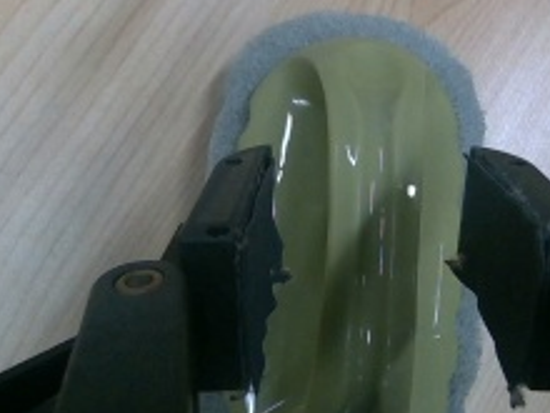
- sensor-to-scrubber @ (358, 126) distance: 12.7 centimetres
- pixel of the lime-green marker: Not found
